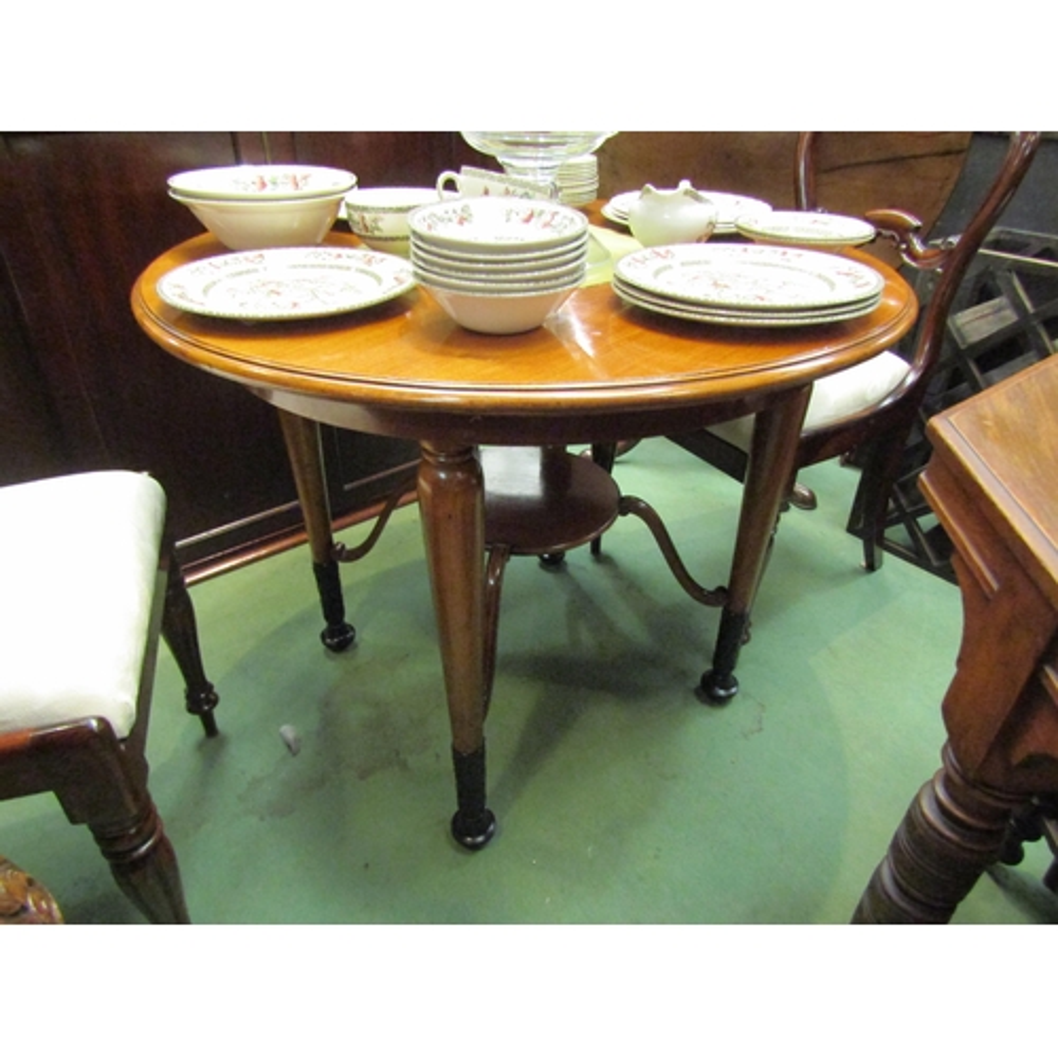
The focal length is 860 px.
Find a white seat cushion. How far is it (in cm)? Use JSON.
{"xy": [832, 396], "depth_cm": 121.7}
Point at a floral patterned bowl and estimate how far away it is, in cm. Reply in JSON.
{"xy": [261, 183], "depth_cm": 102.0}
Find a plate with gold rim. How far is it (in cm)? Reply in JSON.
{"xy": [750, 276], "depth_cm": 87.2}
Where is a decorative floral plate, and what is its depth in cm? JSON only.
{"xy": [741, 316], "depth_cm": 76.1}
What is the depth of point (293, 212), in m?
0.904
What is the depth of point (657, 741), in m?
1.207
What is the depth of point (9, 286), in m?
1.164
